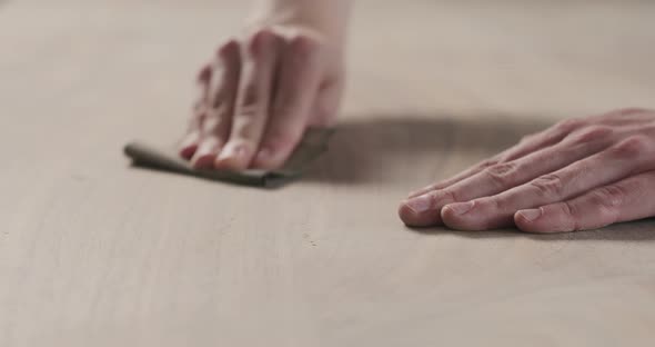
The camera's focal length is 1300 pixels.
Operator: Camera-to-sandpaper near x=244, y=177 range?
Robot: The camera is 80.9 cm from the sandpaper near x=244, y=177.
